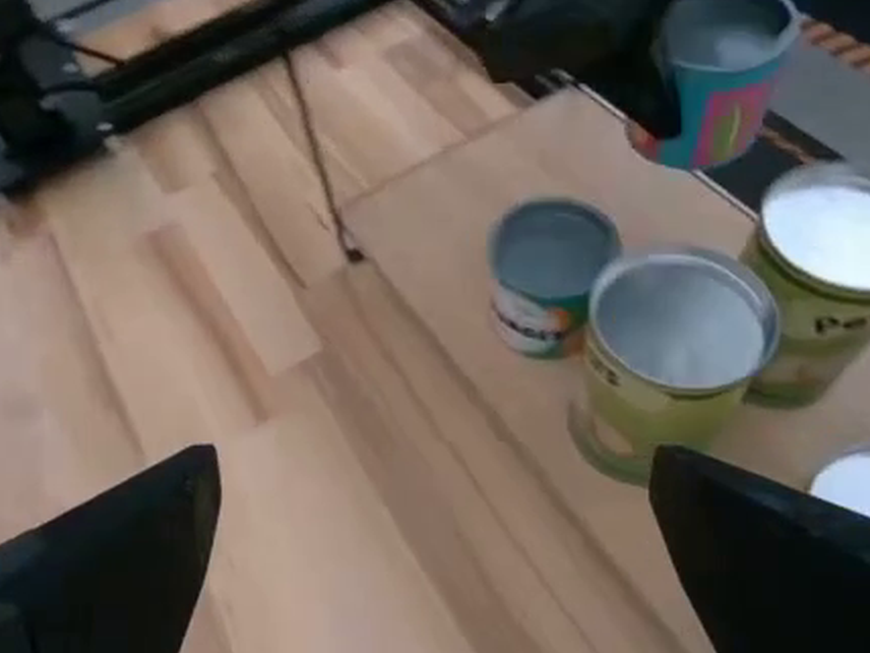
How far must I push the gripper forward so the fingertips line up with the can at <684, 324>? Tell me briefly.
14.6 cm more.
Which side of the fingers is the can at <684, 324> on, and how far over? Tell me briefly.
Approximately 10.3 cm to the right.
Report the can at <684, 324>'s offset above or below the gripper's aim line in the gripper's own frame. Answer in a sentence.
It's 2.1 cm down in the gripper's frame.
